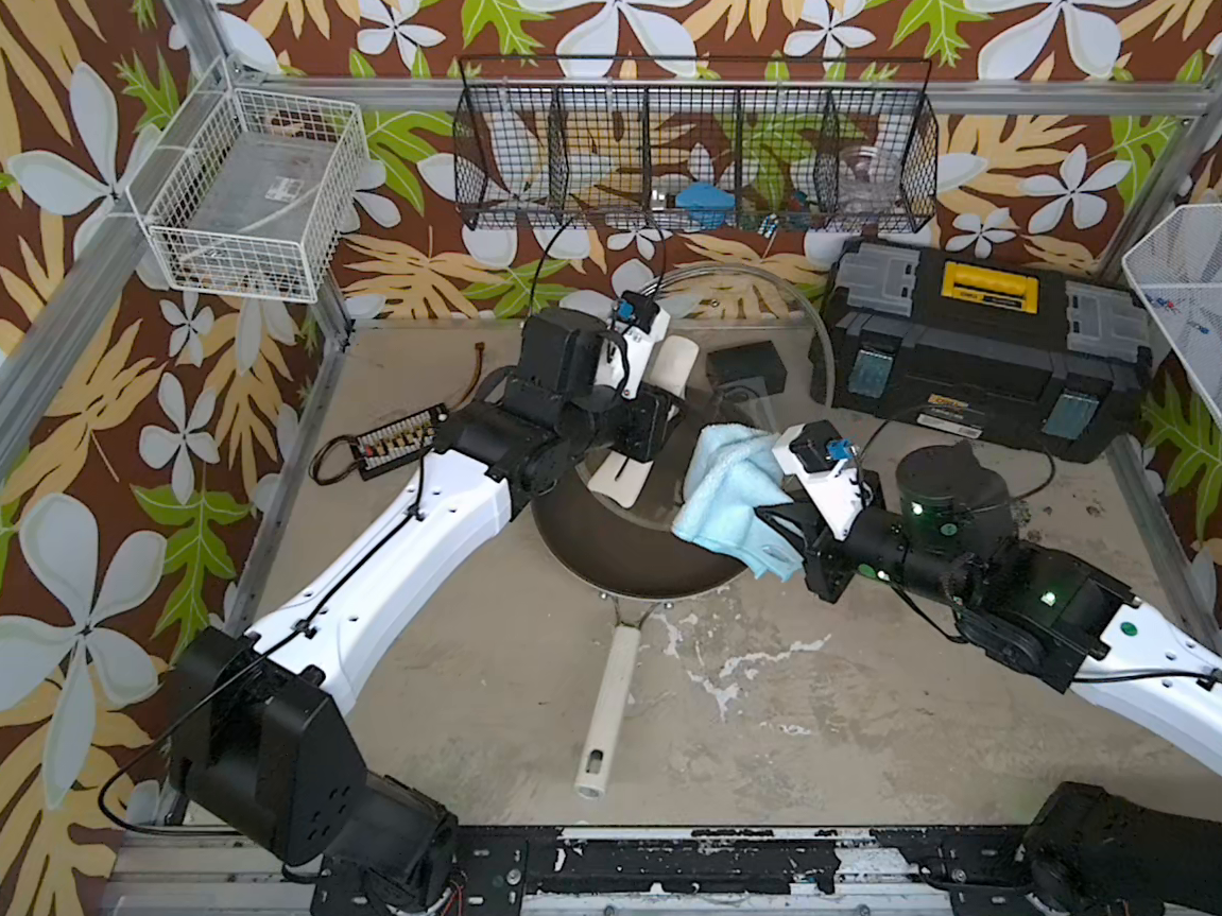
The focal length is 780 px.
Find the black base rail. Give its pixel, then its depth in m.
(861, 871), 0.765 m
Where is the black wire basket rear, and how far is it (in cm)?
(745, 144), 99.6 cm
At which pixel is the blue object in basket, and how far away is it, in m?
(708, 205), 0.966 m
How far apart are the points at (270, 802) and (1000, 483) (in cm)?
47.7
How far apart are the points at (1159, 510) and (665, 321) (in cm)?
80.5
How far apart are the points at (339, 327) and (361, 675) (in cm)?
90.6
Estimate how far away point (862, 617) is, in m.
0.933
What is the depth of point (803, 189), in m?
1.019
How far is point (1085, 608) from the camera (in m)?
0.513
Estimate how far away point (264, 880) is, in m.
0.768
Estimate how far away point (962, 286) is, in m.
1.039
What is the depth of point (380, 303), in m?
1.249
